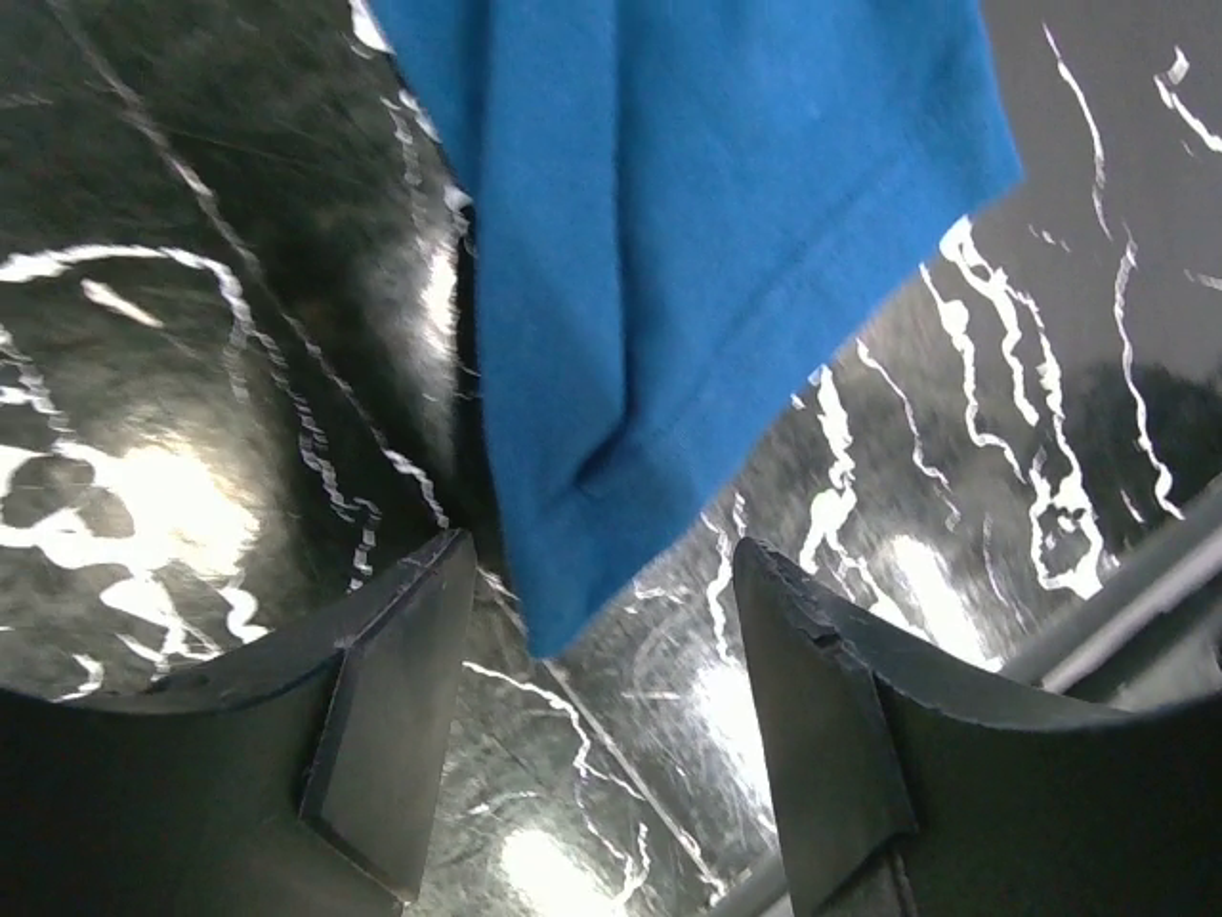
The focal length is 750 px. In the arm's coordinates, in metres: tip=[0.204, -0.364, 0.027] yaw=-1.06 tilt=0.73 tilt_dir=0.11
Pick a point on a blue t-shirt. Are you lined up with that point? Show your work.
Blue t-shirt: pixel (707, 180)
Spot straight below the gripper: (591, 549)
Error right in the picture ~ 0.022 m
Error up in the picture ~ 0.075 m
Picture right, in the arm's axes = (cos(yaw), sin(yaw)) = (cos(-1.06), sin(-1.06)) = (0.489, -0.872)
Picture up, in the arm's axes = (-sin(yaw), cos(yaw)) = (0.872, 0.489)
Move = error right * picture right + error up * picture up = 0.022 * (0.489, -0.872) + 0.075 * (0.872, 0.489) = (0.076, 0.017) m
Goal = tip + move = (0.204, -0.364) + (0.076, 0.017) = (0.280, -0.347) m
Length of the move = sqrt(0.076**2 + 0.017**2) = 0.078 m
Lined up (within 0.02 m)? 0.078 >= 0.02, so no
